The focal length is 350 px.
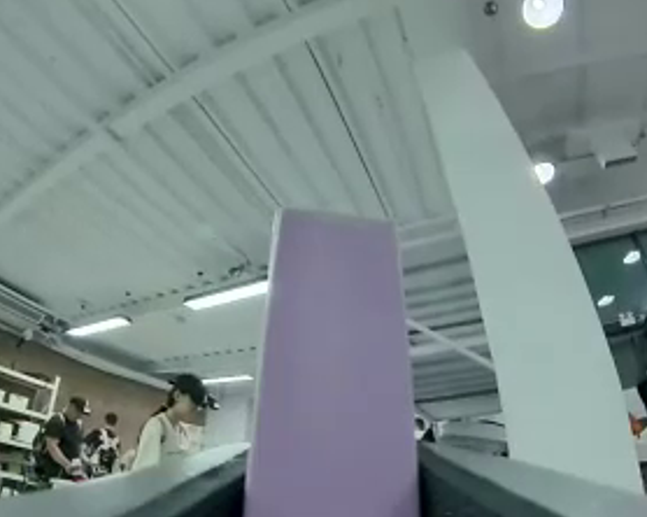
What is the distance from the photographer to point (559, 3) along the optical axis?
2988 millimetres

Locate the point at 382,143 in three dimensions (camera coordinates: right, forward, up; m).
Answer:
(0.382, 2.200, 0.751)

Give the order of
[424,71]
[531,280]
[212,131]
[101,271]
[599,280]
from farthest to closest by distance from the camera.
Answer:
[599,280]
[101,271]
[212,131]
[424,71]
[531,280]

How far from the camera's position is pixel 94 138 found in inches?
73.74

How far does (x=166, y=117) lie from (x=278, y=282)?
2316mm

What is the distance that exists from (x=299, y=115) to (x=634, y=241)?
6.981 metres

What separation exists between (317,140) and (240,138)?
0.494 meters

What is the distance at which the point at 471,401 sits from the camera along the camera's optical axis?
1.882 m

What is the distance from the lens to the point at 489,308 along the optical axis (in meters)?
0.814

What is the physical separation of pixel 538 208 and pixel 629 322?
620.9cm

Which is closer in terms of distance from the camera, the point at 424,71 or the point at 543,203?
the point at 543,203

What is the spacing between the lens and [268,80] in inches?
72.31

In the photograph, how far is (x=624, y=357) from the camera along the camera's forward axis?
4570 mm

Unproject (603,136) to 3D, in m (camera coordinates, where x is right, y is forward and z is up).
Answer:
(4.561, 4.635, 2.036)

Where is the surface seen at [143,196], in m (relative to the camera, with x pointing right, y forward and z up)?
(-1.433, 2.606, 0.494)

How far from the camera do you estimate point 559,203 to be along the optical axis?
18.686ft

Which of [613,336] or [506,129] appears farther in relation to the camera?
[613,336]

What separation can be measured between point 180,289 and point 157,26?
293.1 centimetres

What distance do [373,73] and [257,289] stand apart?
1.983 meters

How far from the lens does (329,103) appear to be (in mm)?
1961

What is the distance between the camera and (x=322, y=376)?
9.0cm

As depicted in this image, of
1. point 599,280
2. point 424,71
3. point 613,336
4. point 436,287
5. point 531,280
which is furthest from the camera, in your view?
point 599,280

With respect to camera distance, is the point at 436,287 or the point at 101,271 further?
the point at 101,271
